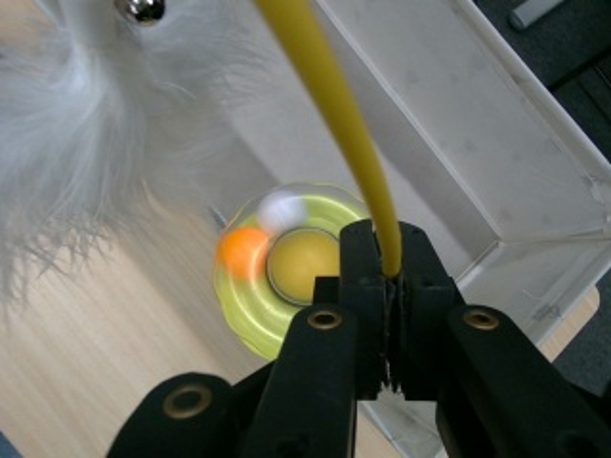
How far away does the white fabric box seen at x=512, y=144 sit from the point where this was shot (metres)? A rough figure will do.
0.40 metres
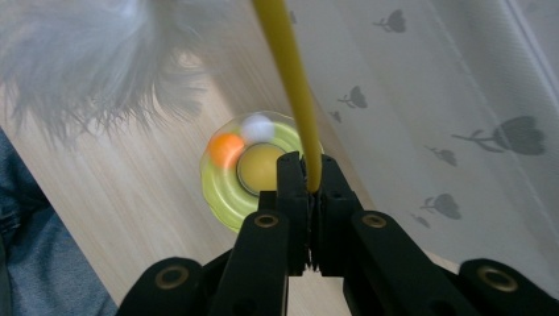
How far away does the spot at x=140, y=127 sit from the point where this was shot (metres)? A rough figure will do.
0.27 metres
